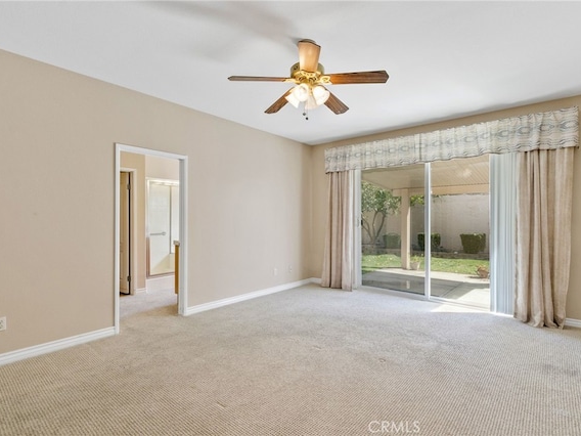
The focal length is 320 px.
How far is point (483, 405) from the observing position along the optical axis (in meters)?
2.09

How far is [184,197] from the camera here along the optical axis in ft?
13.5

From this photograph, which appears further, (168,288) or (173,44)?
(168,288)

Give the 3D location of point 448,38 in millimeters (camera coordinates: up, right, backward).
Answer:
(1398, 1232, -2460)

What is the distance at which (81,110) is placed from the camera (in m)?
3.23

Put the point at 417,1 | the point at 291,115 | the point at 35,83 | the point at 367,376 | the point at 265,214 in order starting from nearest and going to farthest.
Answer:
1. the point at 417,1
2. the point at 367,376
3. the point at 35,83
4. the point at 291,115
5. the point at 265,214

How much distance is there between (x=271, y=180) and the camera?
5.34 m

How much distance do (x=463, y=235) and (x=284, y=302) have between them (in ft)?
8.99

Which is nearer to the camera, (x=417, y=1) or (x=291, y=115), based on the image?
(x=417, y=1)

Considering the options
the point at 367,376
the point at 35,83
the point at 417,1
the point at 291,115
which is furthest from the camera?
the point at 291,115

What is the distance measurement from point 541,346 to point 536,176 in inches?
74.7

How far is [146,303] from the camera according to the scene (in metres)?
4.76

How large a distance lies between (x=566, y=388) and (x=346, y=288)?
3334mm

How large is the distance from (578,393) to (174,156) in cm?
439

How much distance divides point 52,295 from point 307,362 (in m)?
2.43

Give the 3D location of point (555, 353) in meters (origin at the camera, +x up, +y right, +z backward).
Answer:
(-1.24, 2.43, -2.86)

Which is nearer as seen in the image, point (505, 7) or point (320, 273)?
point (505, 7)

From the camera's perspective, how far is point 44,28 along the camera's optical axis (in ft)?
8.04

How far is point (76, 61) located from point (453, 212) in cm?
479

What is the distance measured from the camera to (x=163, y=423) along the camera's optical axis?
6.44 ft

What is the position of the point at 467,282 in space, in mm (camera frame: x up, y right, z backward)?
(-944, 2585, -4590)

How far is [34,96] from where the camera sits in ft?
9.67

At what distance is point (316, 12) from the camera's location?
2.18 metres
